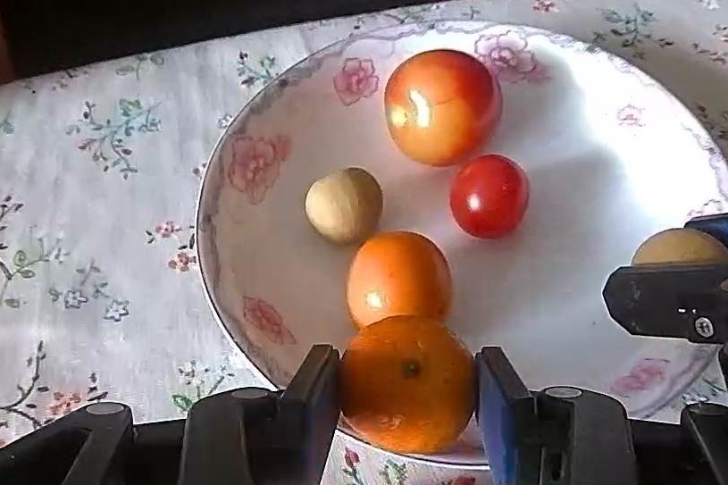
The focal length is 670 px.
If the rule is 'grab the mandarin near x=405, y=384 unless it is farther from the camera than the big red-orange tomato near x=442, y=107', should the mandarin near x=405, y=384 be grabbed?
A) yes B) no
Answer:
A
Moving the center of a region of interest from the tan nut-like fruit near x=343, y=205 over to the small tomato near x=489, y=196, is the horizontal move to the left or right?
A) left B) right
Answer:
B
